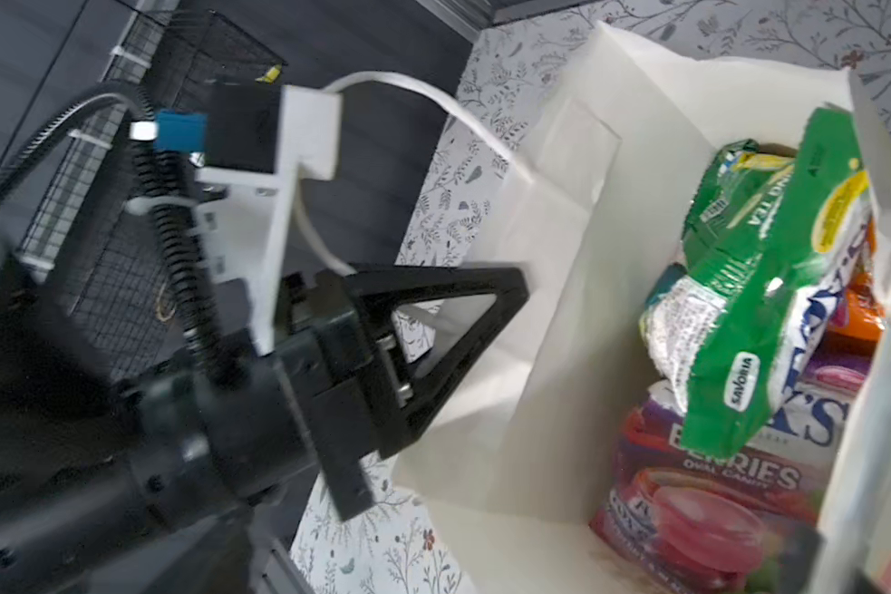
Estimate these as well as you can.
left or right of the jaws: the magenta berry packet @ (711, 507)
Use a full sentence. For alignment with the magenta berry packet @ (711, 507), the direction of travel is right.
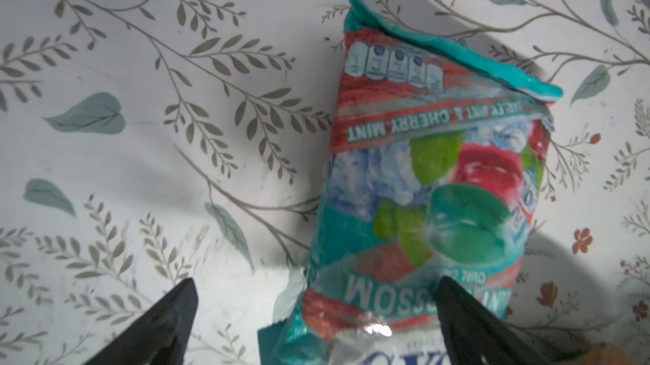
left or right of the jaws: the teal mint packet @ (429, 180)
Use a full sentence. For alignment with the teal mint packet @ (429, 180), the direction of travel is right.
